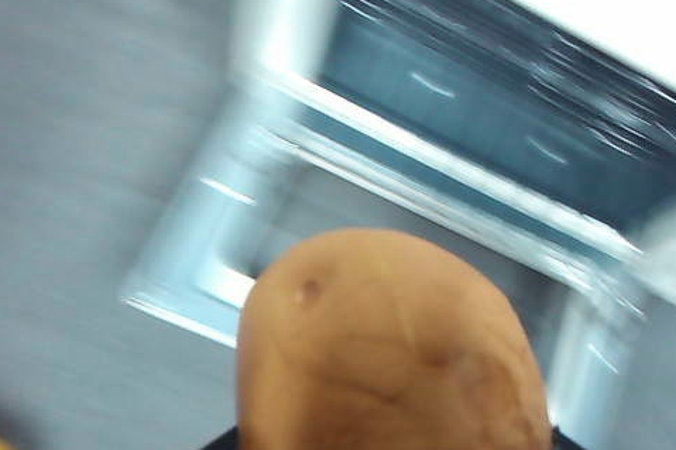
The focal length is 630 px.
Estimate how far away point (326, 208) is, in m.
0.433
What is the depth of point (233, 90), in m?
0.431
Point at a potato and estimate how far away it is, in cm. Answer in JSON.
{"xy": [397, 432], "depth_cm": 9.3}
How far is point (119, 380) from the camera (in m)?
0.370
